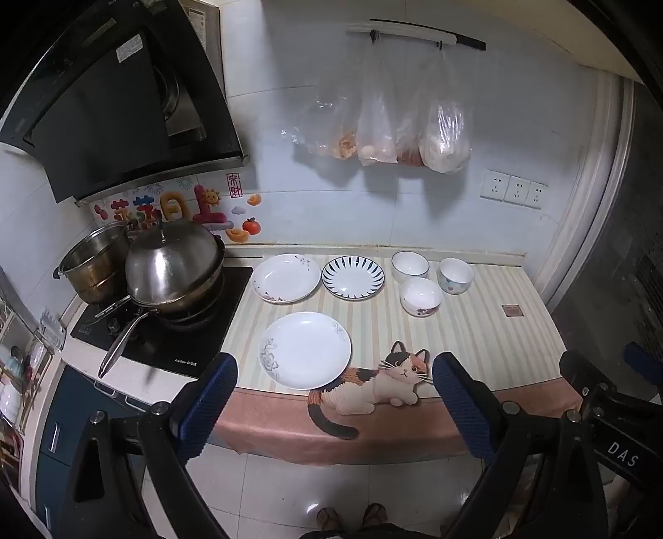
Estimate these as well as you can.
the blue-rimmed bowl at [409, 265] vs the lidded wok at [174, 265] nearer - The lidded wok.
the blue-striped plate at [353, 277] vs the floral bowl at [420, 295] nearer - The floral bowl.
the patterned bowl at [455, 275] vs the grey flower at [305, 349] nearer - The grey flower.
